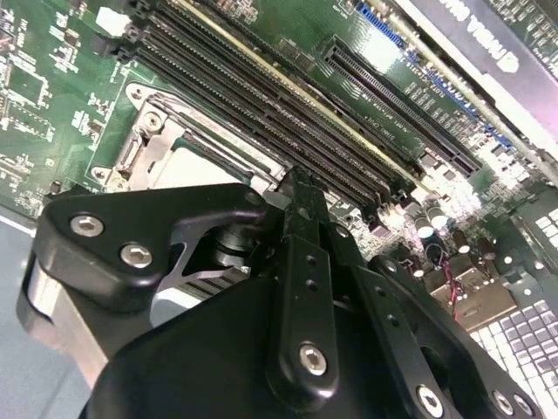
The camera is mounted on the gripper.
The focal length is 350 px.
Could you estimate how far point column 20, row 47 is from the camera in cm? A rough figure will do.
Estimated at 15 centimetres.
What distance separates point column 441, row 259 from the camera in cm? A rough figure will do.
Point column 441, row 259 sits about 18 centimetres away.
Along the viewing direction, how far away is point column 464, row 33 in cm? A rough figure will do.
7 centimetres.
